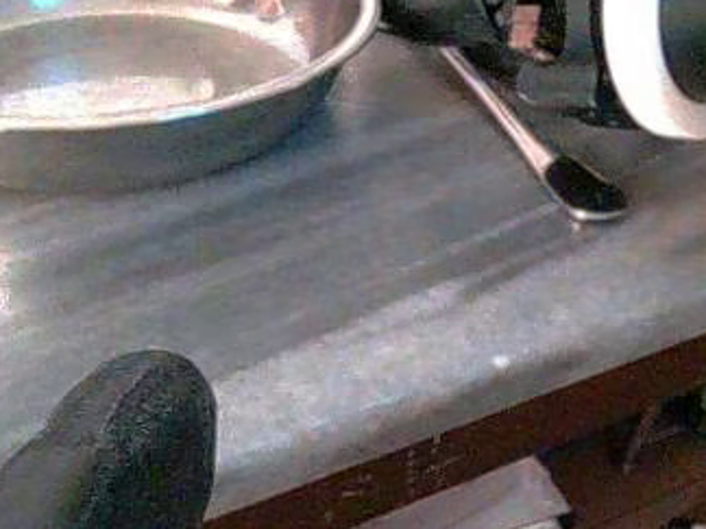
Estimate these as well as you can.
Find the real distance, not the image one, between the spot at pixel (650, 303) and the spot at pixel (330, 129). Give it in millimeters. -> It comes to 110 mm.
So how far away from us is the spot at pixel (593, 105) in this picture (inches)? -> 8.9 in or so.
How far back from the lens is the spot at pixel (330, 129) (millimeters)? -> Roughly 269 mm from the viewpoint.
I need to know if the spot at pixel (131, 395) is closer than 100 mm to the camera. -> yes
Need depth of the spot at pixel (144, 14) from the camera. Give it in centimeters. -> It's 30.8 cm away.
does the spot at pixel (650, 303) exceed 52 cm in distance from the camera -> no
